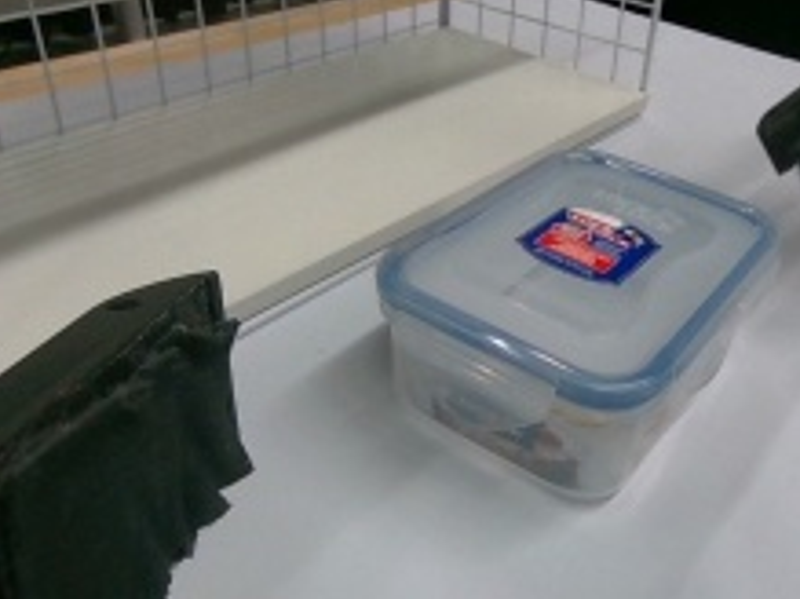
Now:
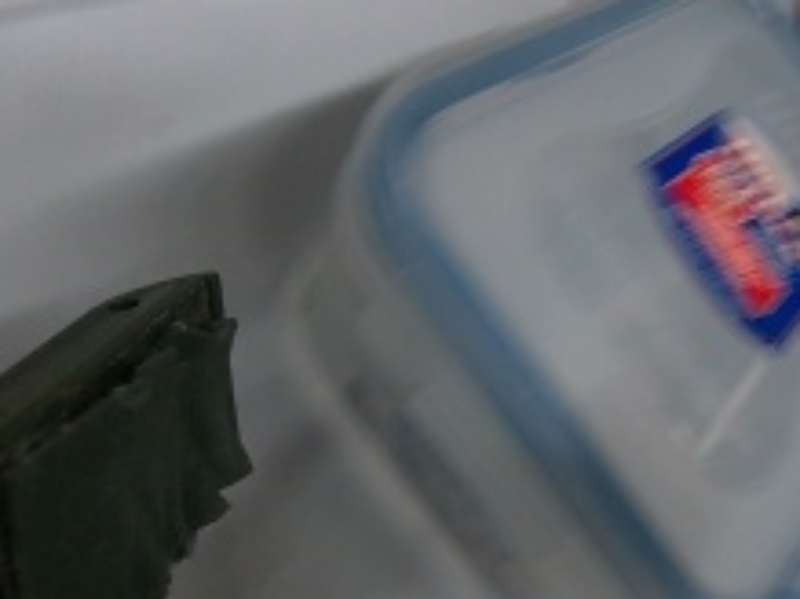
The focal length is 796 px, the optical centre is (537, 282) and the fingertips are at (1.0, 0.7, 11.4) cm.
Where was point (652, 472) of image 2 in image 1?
[551, 340]
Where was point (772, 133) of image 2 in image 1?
[598, 206]
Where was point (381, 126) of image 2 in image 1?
[383, 269]
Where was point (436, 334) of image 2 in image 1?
[427, 324]
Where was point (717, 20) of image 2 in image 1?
[563, 174]
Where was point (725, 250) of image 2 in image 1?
[577, 255]
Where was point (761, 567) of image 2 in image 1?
[636, 360]
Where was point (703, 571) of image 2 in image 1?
[597, 369]
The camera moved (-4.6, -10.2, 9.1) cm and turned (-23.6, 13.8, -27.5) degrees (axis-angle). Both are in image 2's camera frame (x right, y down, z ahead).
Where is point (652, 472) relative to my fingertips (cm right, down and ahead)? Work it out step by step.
In image 1: (551, 340)
Lens distortion: small
Corrected for the turn = (551, 340) rotated by (23.6, -13.8, 27.5) degrees = (409, -39)
Parallax in y = -39 − 472 = -511 px
Pixels from centre = -39 − 282 = -321 px
Depth = (focal length × move down − pixels from centre × move ahead) / parallax = (796 × (-10.2) − (-321) × 9.1) / (-511) = (-8119.2 − (-2921.1)) / (-511) = -5198.1 / (-511) = 10.2 cm
Right of the camera = (x − centre x) × depth / focal length = (652 − 537) × 10.2 / 796 = 1.5 cm
Down from the camera = (y − centre y) × depth / focal length = (472 − 282) × 10.2 / 796 = 2.4 cm
Offset = (right, down, depth) − fingertips = (1.5, 2.4, 10.2) − (1.0, 0.7, 11.4) = (0.5, 1.7, -1.2) cm
Between the fingers? maybe
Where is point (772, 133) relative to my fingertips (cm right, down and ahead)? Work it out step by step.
In image 1: (598, 206)
Lens distortion: small
Corrected for the turn = (598, 206) rotated by (23.6, -13.8, 27.5) degrees = (524, -154)
Parallax in y = -154 − 133 = -287 px
Pixels from centre = -154 − 282 = -436 px
Depth = (focal length × move down − pixels from centre × move ahead) / parallax = (796 × (-10.2) − (-436) × 9.1) / (-287) = (-8119.2 − (-3967.6)) / (-287) = -4151.6 / (-287) = 14.5 cm
Right of the camera = (x − centre x) × depth / focal length = (772 − 537) × 14.5 / 796 = 4.3 cm
Down from the camera = (y − centre y) × depth / focal length = (133 − 282) × 14.5 / 796 = -2.7 cm
Offset = (right, down, depth) − fingertips = (4.3, -2.7, 14.5) − (1.0, 0.7, 11.4) = (3.3, -3.4, 3.1) cm
Between the fingers? no
